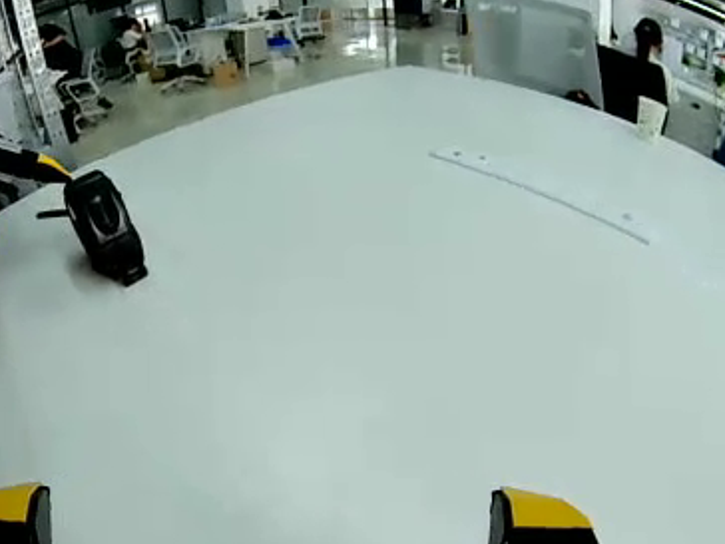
(1) depth of the spot at pixel (291, 268)
Answer in millimetres. Roughly is fine. Digits only.
Solution: 324
(2) In the actual world, the spot at pixel (592, 146) is how far from the tape measure at (104, 226)? Answer in millimetres. Roughly is fine. Digits only.
Solution: 646
(3) Please report the distance between the lens and the tape measure at (104, 226). Answer in millimetres. Roughly is fine. Digits only.
Solution: 307
